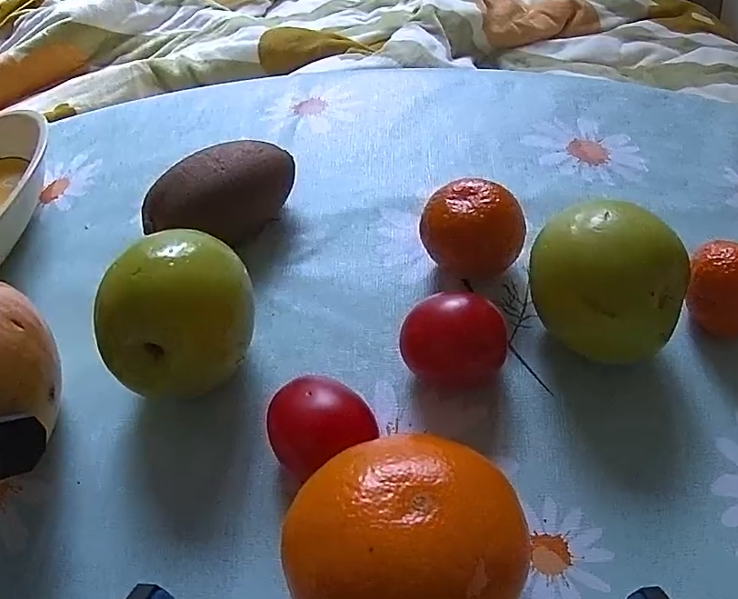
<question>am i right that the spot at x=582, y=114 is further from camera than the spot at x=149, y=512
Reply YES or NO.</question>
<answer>YES.</answer>
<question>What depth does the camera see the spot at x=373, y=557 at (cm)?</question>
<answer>10.2</answer>
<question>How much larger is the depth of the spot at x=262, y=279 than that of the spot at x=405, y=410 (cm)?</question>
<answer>4.3</answer>
